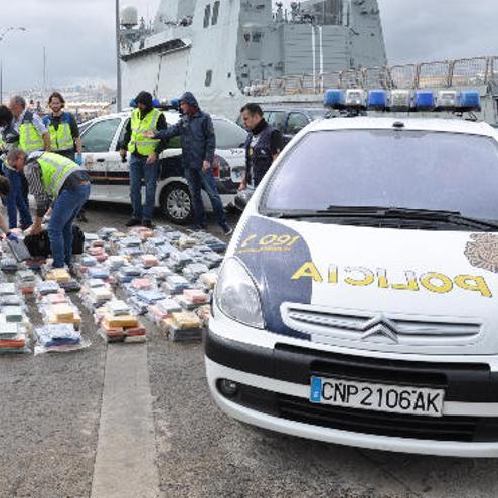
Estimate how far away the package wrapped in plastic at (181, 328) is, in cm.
494.9
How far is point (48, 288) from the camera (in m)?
5.945
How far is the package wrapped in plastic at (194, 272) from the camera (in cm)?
668.8
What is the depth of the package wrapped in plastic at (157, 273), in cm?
658.6
